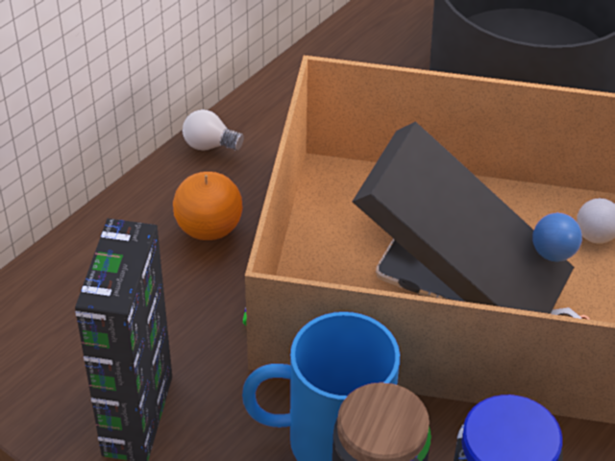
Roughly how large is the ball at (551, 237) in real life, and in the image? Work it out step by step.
Physical span ≈ 3.9 cm
Edge pixels: (532, 237), (581, 237)
Span in the image = 581 - 532 = 49 px
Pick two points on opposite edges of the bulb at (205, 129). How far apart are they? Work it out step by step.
Physical span ≈ 4.8 cm
Edge pixels: (183, 129), (233, 130)
Span in the image = √((233 - 183)² + (130 - 129)²) = 50 px
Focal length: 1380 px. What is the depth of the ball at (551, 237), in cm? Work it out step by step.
Distance = focal length × physical span / span in the image = 1380 × 3.9 / 49 = 109.8 cm
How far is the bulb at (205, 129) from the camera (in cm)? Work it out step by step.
Distance = focal length × physical span / span in the image = 1380 × 4.8 / 50 = 132.5 cm
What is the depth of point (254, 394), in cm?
104.2
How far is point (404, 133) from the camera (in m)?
1.11
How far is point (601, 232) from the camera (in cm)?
120.8
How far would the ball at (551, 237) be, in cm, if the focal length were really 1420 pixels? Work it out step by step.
Distance = focal length × physical span / span in the image = 1420 × 3.9 / 49 = 113.0 cm
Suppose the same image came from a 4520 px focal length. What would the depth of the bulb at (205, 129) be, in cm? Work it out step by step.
Distance = focal length × physical span / span in the image = 4520 × 4.8 / 50 = 433.9 cm
